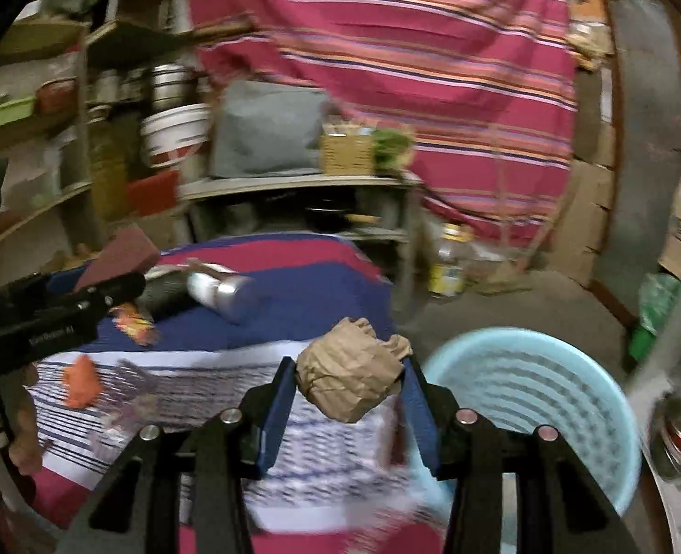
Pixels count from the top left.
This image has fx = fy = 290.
larger camera distance the pale blue basket located at (532,391) or the crumpled brown paper wad located at (351,375)	the pale blue basket
the spot at (165,374) or the spot at (513,88) farther away	the spot at (513,88)
the spot at (276,312) camera distance	0.350 meters
